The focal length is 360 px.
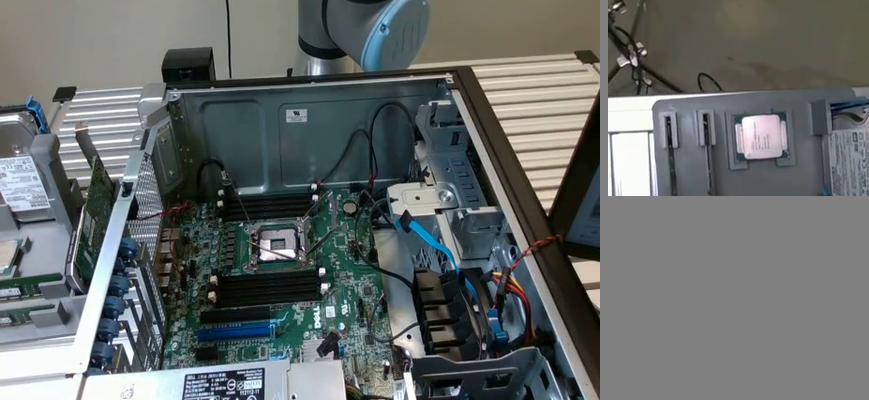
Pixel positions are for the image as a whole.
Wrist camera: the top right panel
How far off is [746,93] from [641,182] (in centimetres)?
14.1

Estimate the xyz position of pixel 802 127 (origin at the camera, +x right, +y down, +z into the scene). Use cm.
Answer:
(6.4, 3.1, 37.6)

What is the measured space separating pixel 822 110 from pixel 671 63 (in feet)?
3.084

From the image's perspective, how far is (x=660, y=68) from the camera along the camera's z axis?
122.0 cm

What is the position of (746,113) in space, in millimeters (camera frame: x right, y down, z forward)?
(7, 16, 365)

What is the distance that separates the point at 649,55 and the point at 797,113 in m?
0.932

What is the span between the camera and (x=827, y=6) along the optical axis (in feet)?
4.423

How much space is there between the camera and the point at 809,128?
37.7 cm

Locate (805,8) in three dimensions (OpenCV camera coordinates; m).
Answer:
(0.229, -0.307, 1.335)

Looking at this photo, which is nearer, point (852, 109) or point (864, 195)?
point (864, 195)

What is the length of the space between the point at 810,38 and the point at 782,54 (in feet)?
0.377

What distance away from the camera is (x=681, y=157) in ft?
1.156

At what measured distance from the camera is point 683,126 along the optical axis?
35.6cm

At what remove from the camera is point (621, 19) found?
121.9 centimetres

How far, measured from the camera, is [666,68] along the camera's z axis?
4.017 feet

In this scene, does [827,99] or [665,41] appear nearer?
[827,99]

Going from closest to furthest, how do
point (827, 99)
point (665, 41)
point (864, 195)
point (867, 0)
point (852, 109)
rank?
1. point (864, 195)
2. point (852, 109)
3. point (827, 99)
4. point (665, 41)
5. point (867, 0)

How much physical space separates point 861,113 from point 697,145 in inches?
6.00

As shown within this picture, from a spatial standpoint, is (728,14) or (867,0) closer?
(728,14)

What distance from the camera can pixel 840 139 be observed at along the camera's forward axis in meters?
0.328

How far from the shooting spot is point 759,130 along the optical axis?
35.6 centimetres

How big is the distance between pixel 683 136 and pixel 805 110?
0.417 ft

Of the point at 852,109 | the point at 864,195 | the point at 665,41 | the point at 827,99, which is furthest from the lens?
the point at 665,41
